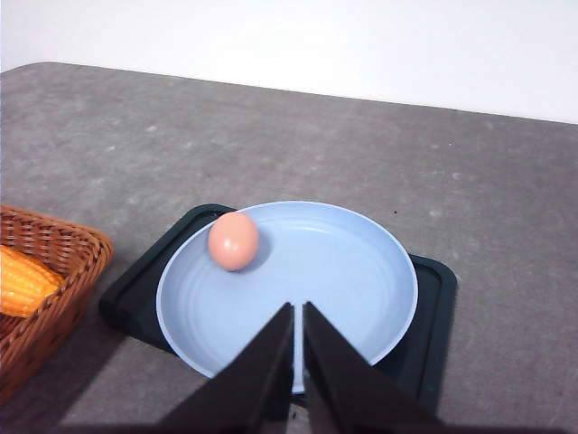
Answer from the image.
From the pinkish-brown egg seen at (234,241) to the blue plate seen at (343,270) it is 96 millimeters.
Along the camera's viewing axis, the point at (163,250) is 379 millimeters out.
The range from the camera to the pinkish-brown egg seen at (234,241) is 337 millimeters.
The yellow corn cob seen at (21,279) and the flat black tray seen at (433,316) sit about 306 millimeters from each other.
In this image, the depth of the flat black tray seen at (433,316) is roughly 319 millimeters.
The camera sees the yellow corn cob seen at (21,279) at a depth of 293 millimeters.
